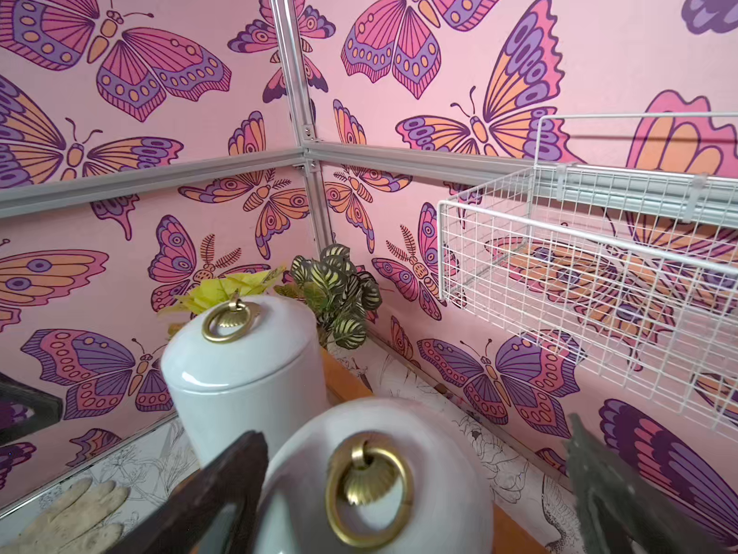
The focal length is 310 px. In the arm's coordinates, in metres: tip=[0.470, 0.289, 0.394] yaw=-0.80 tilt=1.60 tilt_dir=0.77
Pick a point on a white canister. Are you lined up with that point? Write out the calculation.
White canister: at (304, 470)
Where the gripper would land if lowered vertically: (415, 449)
Error right in the image ≈ -0.032 m
Error up in the image ≈ -0.006 m
Image right, in the arm's axes = (cos(yaw), sin(yaw)) = (cos(-0.80), sin(-0.80)) = (0.697, -0.717)
Image up, in the arm's axes = (-sin(yaw), cos(yaw)) = (0.717, 0.697)
Move = error right · image right + error up · image up = -0.032 · (0.697, -0.717) + (-0.006) · (0.717, 0.697) = (-0.027, 0.019) m
New position = tip + move = (0.470, 0.289) + (-0.027, 0.019) = (0.443, 0.308) m
Distance to move = √((-0.027)² + 0.019²) = 0.033 m
Lined up (within 0.02 m)? 0.033 ≥ 0.02, so no
